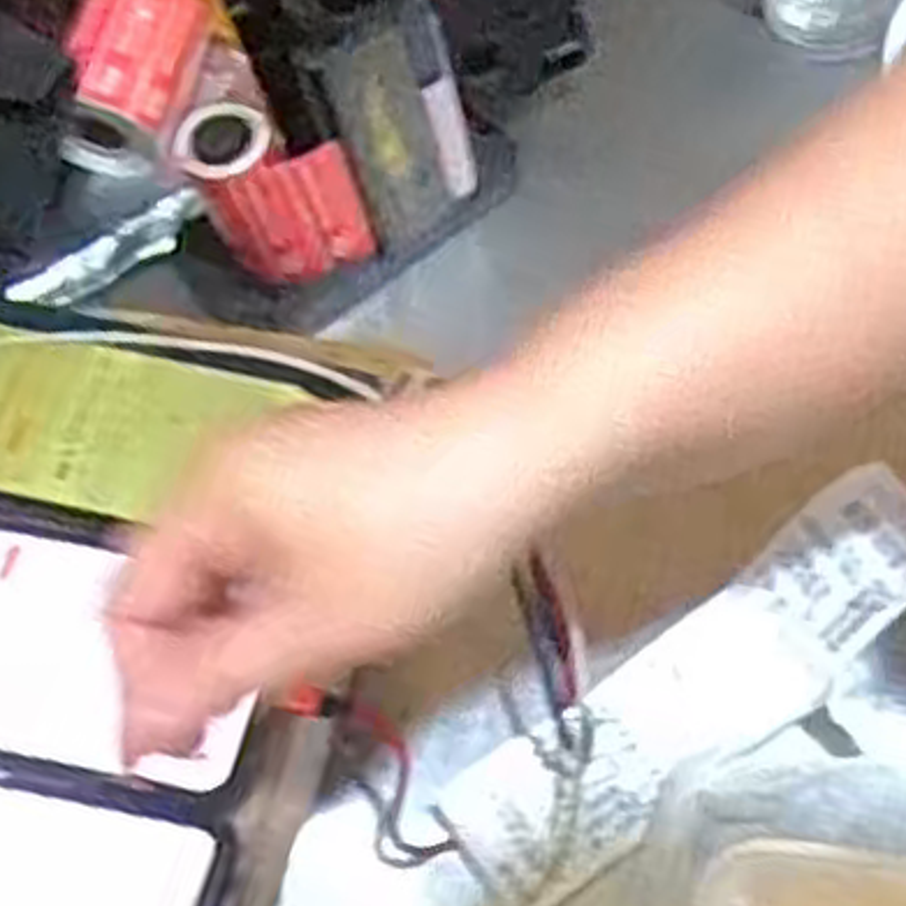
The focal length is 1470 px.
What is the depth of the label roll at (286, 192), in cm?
64.9
